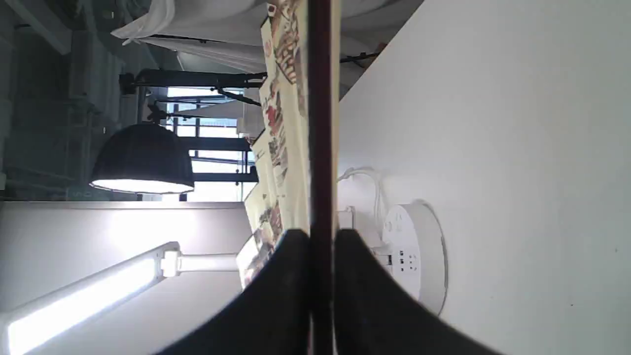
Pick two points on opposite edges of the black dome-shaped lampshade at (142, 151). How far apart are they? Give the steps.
Real size ≈ 54.0 cm
Edges: (141, 192), (144, 122)
Size in the image = √((144 − 141)² + (192 − 122)²) = 70 px
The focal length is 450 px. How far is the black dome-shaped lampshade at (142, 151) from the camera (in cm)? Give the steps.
Distance from the camera = focal length × real size / size in the image = 450 × 54.0 / 70 = 347.1 cm
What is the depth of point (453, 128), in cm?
50.6
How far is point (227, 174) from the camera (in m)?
5.382
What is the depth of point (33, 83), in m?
4.213
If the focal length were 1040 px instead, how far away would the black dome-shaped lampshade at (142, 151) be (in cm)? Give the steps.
Distance from the camera = focal length × real size / size in the image = 1040 × 54.0 / 70 = 802.3 cm
